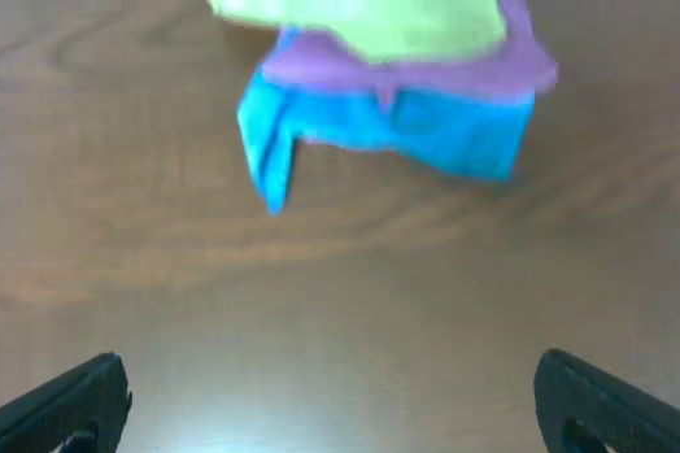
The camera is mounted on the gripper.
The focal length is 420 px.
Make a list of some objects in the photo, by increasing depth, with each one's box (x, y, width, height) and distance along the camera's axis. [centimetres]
purple cloth: [262, 0, 296, 105], 32.6 cm
blue cloth: [237, 70, 298, 144], 33.8 cm

